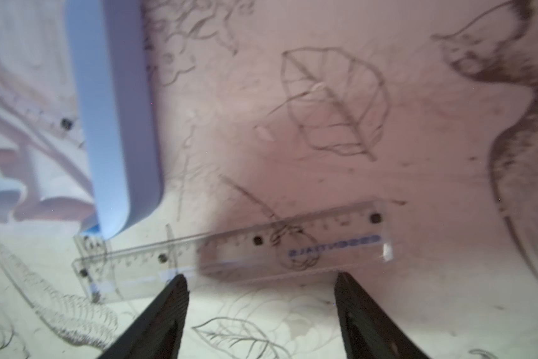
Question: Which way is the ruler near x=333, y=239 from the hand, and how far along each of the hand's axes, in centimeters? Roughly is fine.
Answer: 3 cm to the right, then 2 cm up, then 1 cm forward

